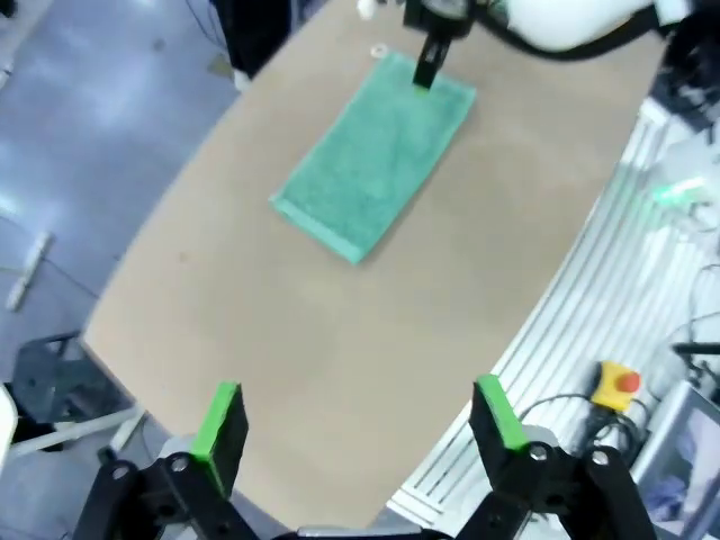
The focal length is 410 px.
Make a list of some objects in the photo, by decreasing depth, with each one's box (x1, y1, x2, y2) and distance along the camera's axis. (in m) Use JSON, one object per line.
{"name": "green towel", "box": [270, 53, 476, 263], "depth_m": 0.616}
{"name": "yellow emergency stop button", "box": [591, 361, 641, 412], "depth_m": 0.613}

